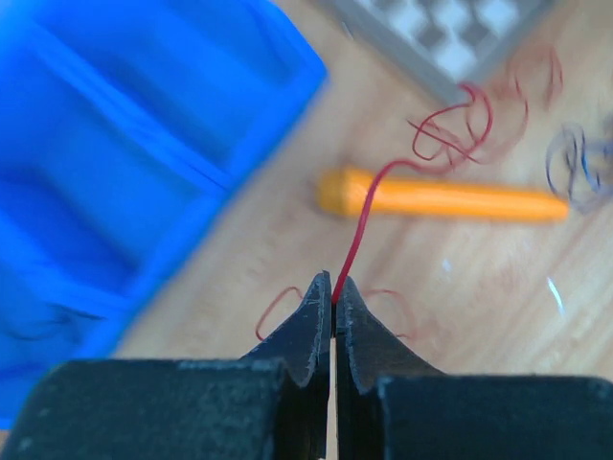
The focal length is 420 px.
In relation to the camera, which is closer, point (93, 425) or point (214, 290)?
point (93, 425)

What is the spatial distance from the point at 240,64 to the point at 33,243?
27.5 cm

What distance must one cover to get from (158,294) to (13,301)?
181 mm

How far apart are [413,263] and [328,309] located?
12.73 inches

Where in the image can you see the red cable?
(359, 224)

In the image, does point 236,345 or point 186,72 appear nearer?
point 236,345

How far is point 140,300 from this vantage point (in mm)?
417

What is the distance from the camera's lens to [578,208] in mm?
383

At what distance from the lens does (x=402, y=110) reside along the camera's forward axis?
1.410 feet

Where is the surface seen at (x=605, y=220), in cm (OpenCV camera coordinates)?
(28.9, -0.9, 37.6)

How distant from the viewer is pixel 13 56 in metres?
0.408

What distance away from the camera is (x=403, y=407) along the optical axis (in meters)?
0.033

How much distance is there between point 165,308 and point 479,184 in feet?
1.180

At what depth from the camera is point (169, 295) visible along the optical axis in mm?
467

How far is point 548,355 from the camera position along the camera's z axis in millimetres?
377

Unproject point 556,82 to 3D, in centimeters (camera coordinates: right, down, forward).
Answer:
(25.3, -14.9, 39.8)

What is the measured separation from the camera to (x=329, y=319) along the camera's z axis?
0.330 feet

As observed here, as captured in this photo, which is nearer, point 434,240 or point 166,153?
point 166,153

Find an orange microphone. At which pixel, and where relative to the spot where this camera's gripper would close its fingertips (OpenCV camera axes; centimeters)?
(441, 199), offset (11.7, -4.7, 23.3)
